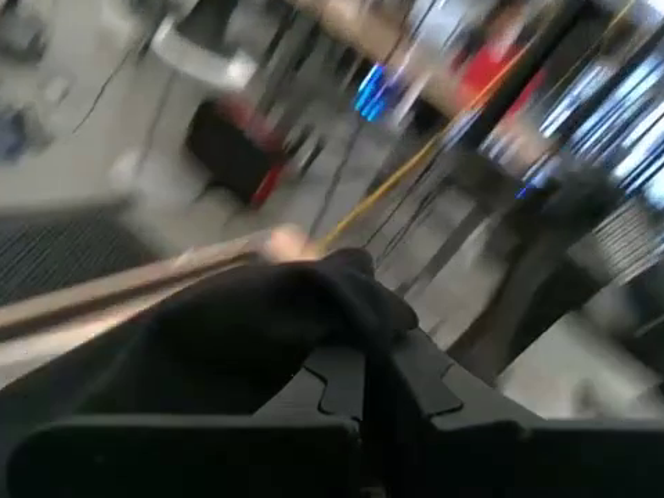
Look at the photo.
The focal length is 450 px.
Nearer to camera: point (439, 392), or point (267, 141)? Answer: Point (439, 392).
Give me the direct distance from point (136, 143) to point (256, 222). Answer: Around 75 centimetres.
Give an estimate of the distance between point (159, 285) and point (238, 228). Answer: Around 161 centimetres.
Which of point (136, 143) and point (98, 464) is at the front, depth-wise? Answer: Point (98, 464).
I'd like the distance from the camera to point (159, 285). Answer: Around 61 centimetres.
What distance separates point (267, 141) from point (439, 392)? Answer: Around 215 centimetres.
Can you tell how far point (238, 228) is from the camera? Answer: Around 220 centimetres.
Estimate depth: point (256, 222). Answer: Around 231 centimetres.
